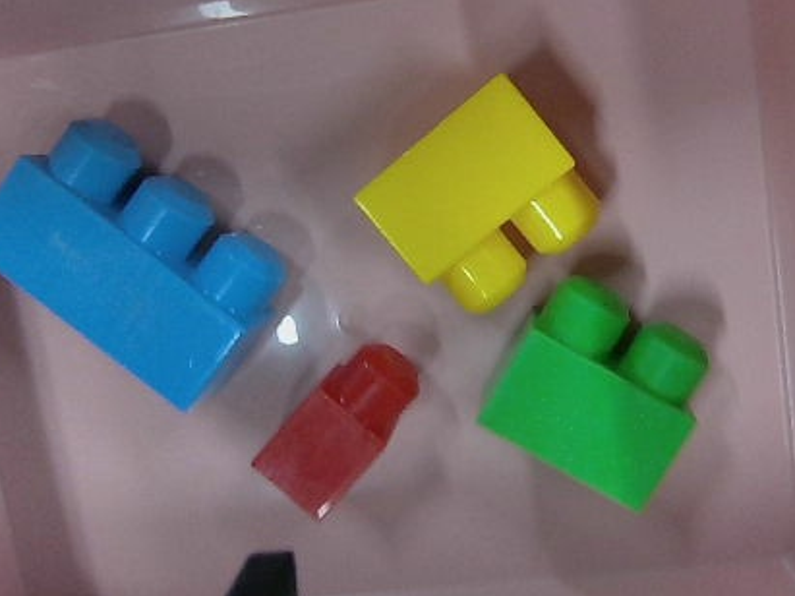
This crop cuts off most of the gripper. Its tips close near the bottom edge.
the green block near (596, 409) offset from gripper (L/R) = Right: 19 mm
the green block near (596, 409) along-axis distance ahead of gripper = 130 mm
